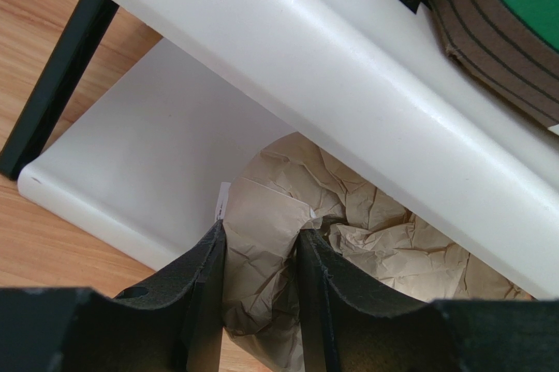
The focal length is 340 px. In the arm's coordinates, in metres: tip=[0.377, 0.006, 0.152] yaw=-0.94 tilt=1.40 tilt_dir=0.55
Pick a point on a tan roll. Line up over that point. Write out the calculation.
Tan roll: pixel (365, 233)
Spot straight below the gripper: (263, 231)
Gap right in the image ≈ 0.026 m
Gap up in the image ≈ -0.009 m
Image right, in the arm's axes = (cos(yaw), sin(yaw)) = (cos(-0.94), sin(-0.94)) = (0.590, -0.808)
Image up, in the arm's axes = (-sin(yaw), cos(yaw)) = (0.808, 0.590)
Move = gap right · image right + gap up · image up = 0.026 · (0.590, -0.808) + (-0.009) · (0.808, 0.590) = (0.008, -0.026) m
Target = tip + move = (0.377, 0.006) + (0.008, -0.026) = (0.385, -0.020) m
Length of the move = √(0.008² + (-0.026)²) = 0.027 m
Lined up before the move (within 0.02 m)? 0.027 ≥ 0.02, so no
